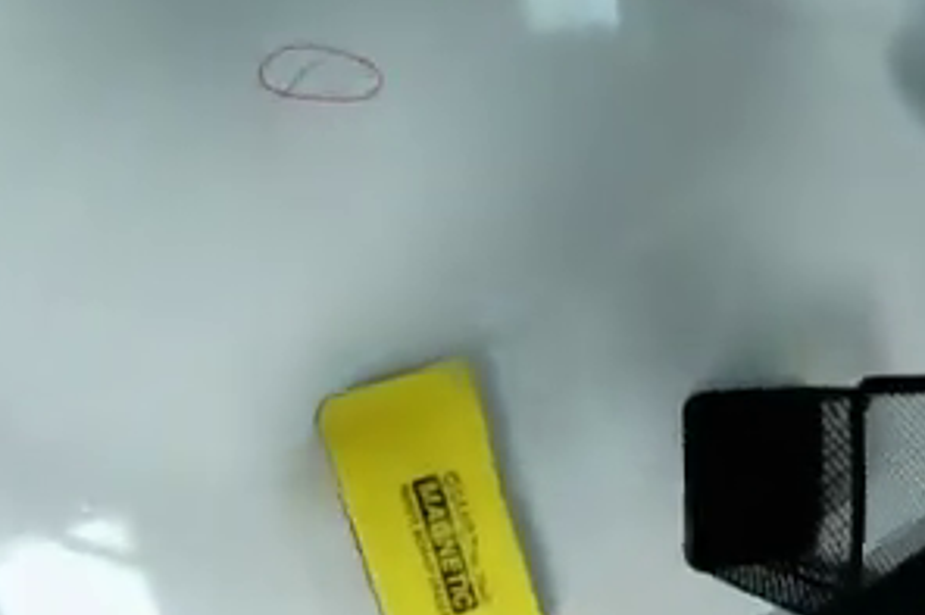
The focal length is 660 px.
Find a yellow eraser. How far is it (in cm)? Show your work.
Position in the image: (407, 438)
Edge pixels: (363, 561), (508, 513)
Span in pixels = sqrt((508 - 363)^2 + (561 - 513)^2) = 153 px
True span ≈ 4.8 cm
Distance = focal length * true span / span in pixels = 660 * 4.8 / 153 = 20.7 cm
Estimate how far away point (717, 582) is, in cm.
25.0
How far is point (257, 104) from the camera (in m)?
0.216
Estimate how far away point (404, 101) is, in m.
0.226
